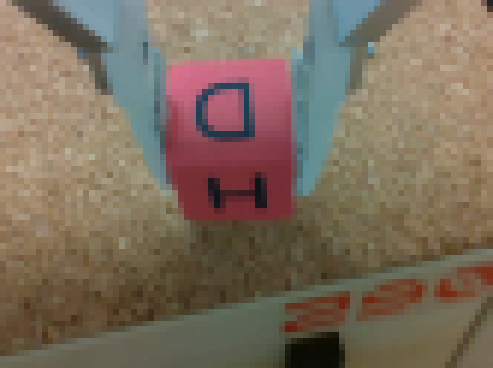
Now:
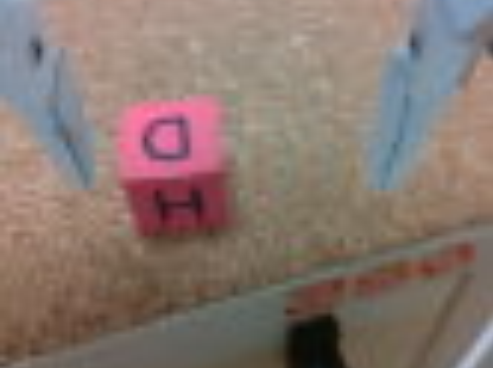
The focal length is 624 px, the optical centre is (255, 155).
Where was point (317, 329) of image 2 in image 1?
[319, 349]
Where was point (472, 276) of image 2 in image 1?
out of view
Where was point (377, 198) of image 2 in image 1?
[391, 207]
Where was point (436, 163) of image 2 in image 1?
[460, 172]
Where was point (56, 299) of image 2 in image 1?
[29, 294]
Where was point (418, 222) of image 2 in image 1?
[436, 236]
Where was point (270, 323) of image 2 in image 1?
[266, 338]
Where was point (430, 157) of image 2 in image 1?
[453, 165]
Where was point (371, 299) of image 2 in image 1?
[380, 320]
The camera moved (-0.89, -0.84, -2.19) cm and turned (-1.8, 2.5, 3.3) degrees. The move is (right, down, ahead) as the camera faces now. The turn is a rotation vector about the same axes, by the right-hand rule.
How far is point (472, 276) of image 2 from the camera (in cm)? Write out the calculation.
Same point in image 1: out of view, so can't triangulate
Estimated depth: about 29.0 cm
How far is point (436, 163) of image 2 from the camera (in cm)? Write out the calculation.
Same point in image 1: (460, 172)
Lens distortion: small
Without the rotation = (460, 172) rotated by (1.8, -2.5, -3.3) degrees = (430, 141)
Parallax in y = 141 - 163 = -22 px
Pixels from centre = 141 - 155 = -14 px
Depth = (focal length * move down - pixels from centre * move ahead) / parallax = (624 * (-0.84) - (-14) * (-2.19)) / (-22) = (-524.16 - 30.66) / (-22) = -554.82 / (-22) = 25.2 cm
